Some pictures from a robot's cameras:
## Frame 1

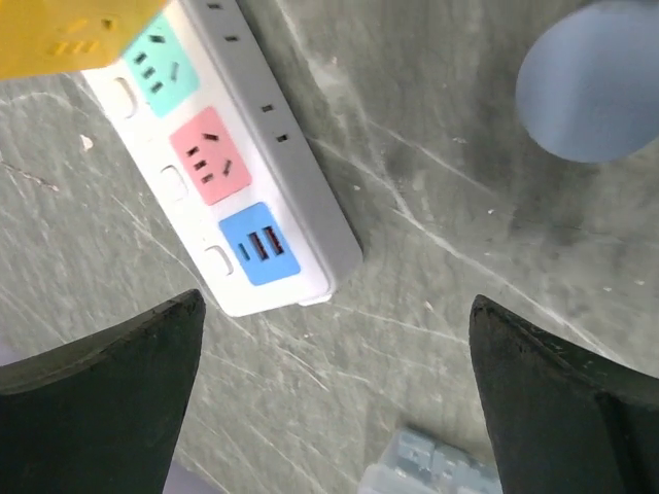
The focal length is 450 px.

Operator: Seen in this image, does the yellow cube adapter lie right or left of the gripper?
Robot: Left
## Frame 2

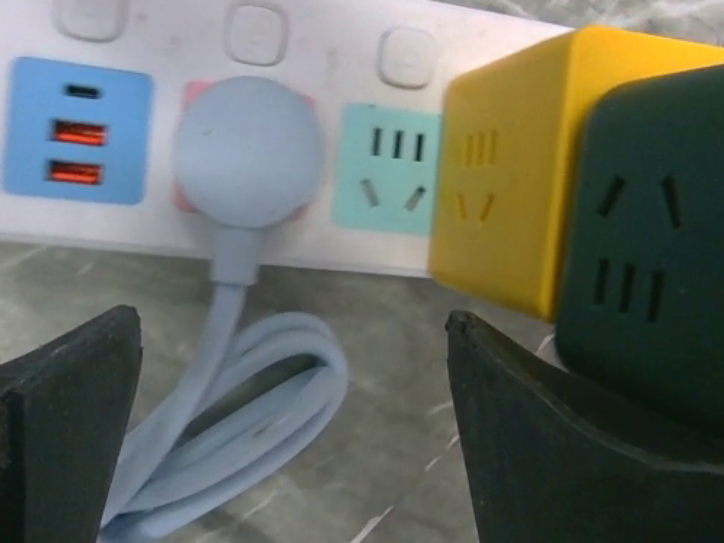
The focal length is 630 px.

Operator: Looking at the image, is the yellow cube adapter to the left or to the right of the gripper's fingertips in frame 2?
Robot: Right
